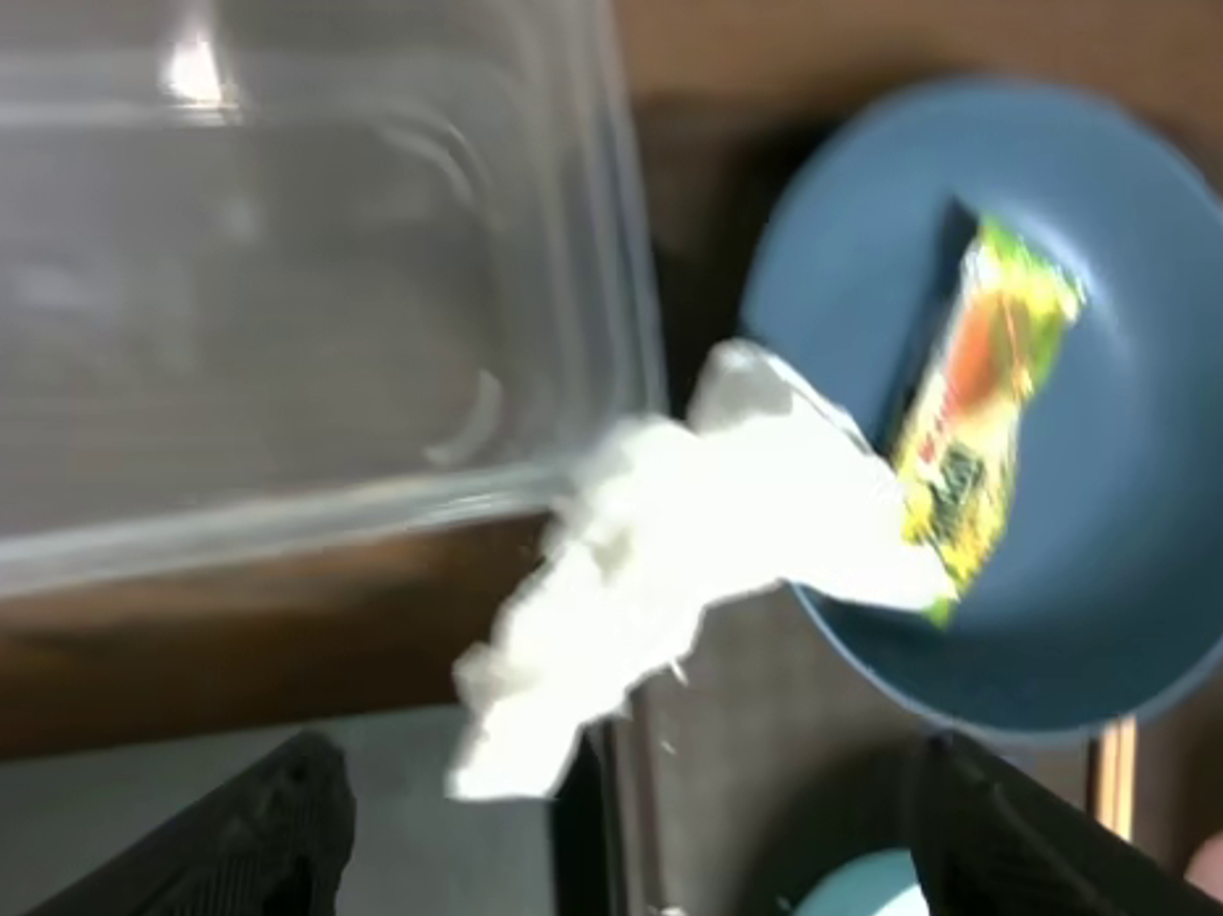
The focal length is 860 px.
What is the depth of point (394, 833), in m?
0.25
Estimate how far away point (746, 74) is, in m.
0.29
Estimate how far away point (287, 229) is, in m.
0.25
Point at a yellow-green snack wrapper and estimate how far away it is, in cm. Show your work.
Location: (1022, 297)
Edge pixels: (928, 546), (1033, 247)
Apparent size = √((1033 − 928)² + (546 − 247)²) = 317 px
Real size ≈ 11.0 cm
Distance from the camera = focal length × real size ÷ apparent size = 860 × 11.0 ÷ 317 = 29.8 cm
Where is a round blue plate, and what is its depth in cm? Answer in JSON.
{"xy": [1103, 604], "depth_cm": 29.3}
